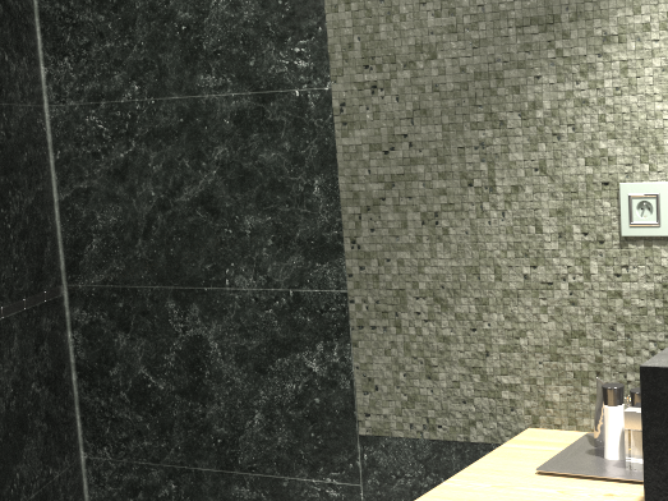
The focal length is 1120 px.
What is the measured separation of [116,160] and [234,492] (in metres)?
1.04

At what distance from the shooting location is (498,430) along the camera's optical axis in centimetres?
288

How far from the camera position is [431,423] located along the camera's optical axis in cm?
300

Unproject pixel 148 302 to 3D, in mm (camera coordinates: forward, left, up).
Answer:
(3508, 539, -156)

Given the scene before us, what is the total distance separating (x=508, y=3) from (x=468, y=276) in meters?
0.70

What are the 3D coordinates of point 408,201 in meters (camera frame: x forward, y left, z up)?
(2.96, -0.20, 0.13)

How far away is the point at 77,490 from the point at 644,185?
6.87 ft

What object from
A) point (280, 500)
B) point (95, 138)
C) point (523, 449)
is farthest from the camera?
point (95, 138)

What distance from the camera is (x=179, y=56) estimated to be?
3325 millimetres

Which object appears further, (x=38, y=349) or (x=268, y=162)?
(x=38, y=349)

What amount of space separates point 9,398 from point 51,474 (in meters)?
0.36

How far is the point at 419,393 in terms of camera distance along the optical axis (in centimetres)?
301

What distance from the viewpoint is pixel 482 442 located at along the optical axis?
2921mm

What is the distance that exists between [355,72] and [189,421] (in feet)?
3.92

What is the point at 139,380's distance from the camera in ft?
11.7

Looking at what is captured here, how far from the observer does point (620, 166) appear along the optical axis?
261 centimetres

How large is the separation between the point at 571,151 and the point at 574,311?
0.40 m

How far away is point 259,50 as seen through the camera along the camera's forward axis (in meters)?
3.17

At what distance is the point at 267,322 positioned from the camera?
327cm

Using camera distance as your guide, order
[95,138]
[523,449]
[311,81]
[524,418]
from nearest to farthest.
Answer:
[523,449]
[524,418]
[311,81]
[95,138]

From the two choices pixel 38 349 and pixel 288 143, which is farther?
pixel 38 349

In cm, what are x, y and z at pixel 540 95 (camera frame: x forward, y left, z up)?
(271, -50, 38)

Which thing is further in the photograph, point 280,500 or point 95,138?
point 95,138
